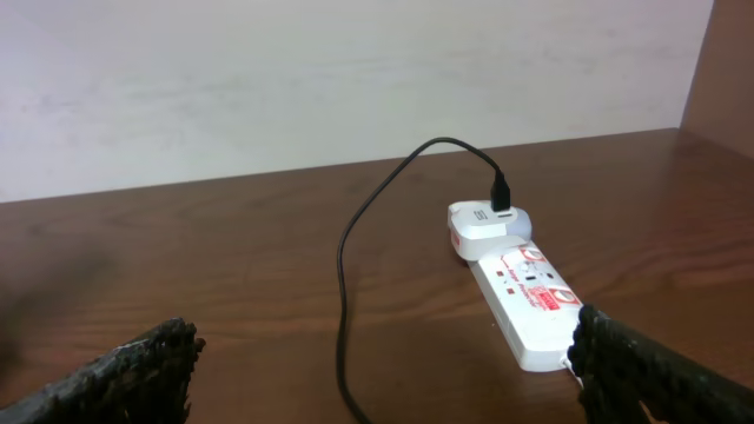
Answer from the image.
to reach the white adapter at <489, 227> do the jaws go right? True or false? True
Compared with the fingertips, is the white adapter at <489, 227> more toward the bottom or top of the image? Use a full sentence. The white adapter at <489, 227> is closer to the top edge than the fingertips.
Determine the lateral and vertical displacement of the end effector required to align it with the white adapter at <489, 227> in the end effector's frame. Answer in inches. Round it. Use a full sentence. The sideways and vertical offset from the gripper's axis to the white adapter at <489, 227> is 4 inches to the right and 3 inches down.
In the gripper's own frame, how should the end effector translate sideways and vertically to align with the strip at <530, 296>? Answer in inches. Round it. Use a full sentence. To center the strip at <530, 296> on the tool axis, the gripper moves 5 inches to the right and 4 inches down.
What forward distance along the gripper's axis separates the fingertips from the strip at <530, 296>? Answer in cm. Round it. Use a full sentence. The approach-axis offset between the TCP and the strip at <530, 296> is 17 centimeters.
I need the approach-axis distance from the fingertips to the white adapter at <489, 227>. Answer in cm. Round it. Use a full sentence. Along the tool axis, the white adapter at <489, 227> sits beyond the tool tip by 23 centimeters.
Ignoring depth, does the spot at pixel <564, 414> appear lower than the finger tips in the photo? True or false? True.
